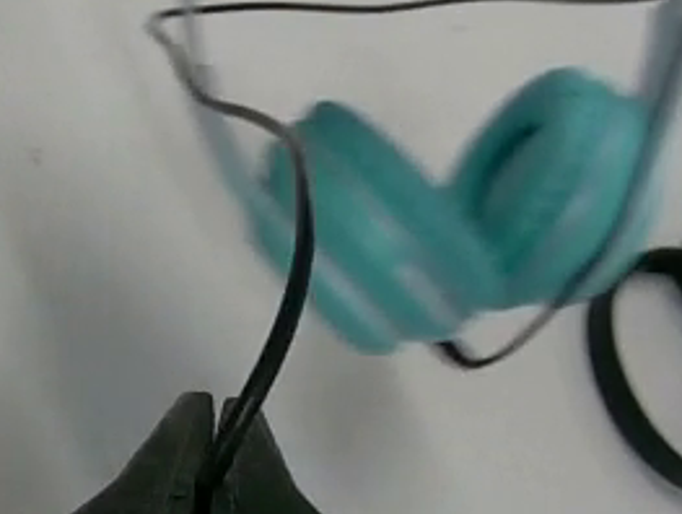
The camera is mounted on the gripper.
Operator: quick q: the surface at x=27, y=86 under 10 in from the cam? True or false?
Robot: False.
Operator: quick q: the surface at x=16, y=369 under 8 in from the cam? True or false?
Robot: False.
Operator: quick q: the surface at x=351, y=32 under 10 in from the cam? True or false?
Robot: False.
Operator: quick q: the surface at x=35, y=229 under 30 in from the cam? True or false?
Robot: True.
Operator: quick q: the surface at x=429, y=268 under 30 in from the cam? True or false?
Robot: True.
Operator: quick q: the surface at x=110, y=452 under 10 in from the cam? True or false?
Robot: False.
